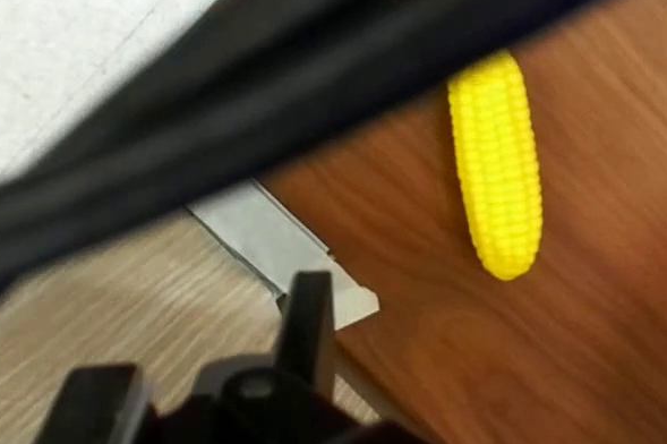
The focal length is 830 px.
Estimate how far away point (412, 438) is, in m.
0.097
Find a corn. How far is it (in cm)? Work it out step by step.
Position in the image: (495, 152)
Opposite edges: (459, 173), (537, 160)
Apparent size = √((537 − 459)² + (173 − 160)²) = 79 px
Real size ≈ 2.8 cm
Distance from the camera = focal length × real size / apparent size = 830 × 2.8 / 79 = 29.4 cm
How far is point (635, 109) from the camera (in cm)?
32.0
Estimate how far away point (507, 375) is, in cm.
34.7
